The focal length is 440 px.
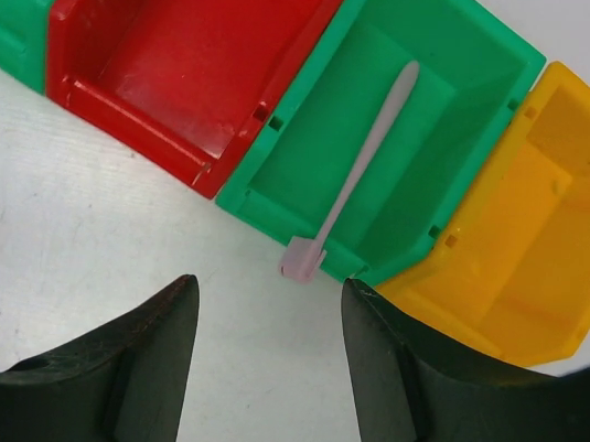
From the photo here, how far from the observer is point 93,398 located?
2.42 inches

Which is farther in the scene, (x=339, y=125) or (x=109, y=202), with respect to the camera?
(x=339, y=125)

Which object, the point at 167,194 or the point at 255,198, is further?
the point at 167,194

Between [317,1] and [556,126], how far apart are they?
18.5 cm

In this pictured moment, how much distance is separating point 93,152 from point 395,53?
227 millimetres

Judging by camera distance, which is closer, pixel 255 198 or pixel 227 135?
pixel 255 198

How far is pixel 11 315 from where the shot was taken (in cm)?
29.1

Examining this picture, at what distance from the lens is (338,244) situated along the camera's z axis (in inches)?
11.16

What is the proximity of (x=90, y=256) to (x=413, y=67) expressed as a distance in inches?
10.47

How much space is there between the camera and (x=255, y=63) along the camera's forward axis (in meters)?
0.305

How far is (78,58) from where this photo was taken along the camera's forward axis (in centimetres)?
24.6

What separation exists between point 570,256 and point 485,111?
128 mm

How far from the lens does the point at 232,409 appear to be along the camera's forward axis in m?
0.324

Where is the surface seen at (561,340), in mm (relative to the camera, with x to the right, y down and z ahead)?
(172, 77, 283)

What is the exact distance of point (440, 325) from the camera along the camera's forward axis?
298 millimetres

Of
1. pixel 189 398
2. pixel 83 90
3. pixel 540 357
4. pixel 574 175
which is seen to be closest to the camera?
pixel 83 90

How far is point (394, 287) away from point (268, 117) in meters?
0.134

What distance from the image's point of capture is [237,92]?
0.305 m

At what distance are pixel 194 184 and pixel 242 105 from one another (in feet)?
0.235

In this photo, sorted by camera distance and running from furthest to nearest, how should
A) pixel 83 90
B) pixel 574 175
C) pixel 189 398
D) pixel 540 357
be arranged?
1. pixel 574 175
2. pixel 189 398
3. pixel 540 357
4. pixel 83 90

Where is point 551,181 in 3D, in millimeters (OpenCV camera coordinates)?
(204, -31, 351)

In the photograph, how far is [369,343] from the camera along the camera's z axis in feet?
0.341

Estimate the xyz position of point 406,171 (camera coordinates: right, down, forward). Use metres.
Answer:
(0.082, -0.037, 0.327)
